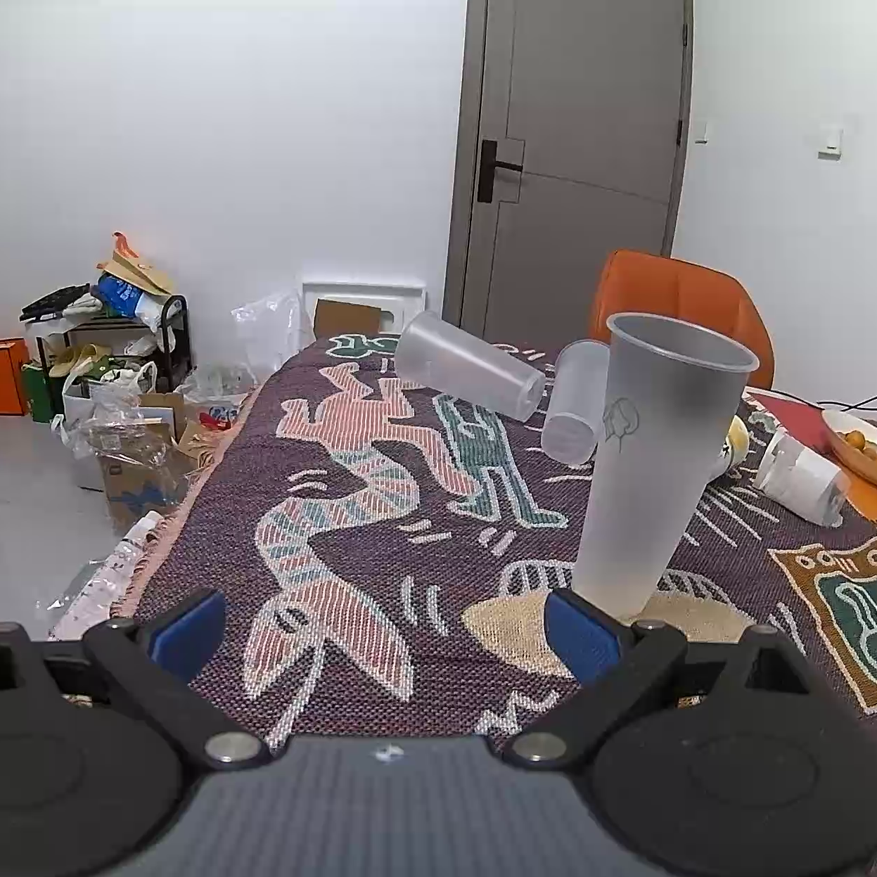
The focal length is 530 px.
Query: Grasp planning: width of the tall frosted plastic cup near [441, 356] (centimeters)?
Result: I'd say 6 centimeters.
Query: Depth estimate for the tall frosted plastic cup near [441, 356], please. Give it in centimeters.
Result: 53 centimeters or so.
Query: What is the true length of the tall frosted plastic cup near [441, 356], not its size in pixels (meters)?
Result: close to 0.16 meters
